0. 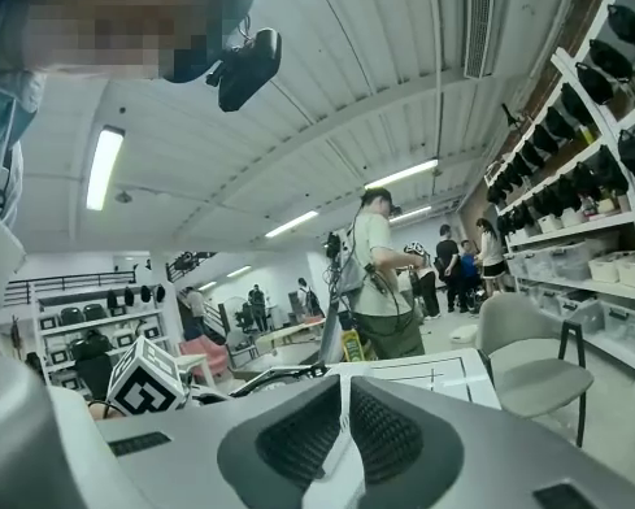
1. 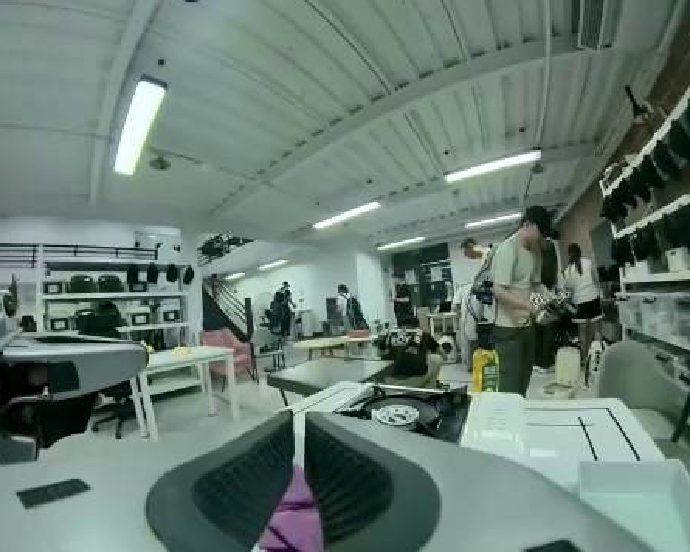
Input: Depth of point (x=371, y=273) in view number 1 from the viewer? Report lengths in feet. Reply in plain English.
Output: Estimated at 16.6 feet.
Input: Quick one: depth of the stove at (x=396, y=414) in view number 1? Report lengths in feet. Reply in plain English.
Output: 1.2 feet.
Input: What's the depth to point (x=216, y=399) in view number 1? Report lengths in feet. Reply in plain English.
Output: It's about 8.0 feet away.
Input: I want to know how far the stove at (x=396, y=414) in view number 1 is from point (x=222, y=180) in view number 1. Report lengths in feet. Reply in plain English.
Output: I get 11.3 feet.
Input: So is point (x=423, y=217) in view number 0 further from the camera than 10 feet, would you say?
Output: Yes
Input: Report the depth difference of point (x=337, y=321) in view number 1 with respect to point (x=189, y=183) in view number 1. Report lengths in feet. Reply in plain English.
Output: 7.0 feet farther.
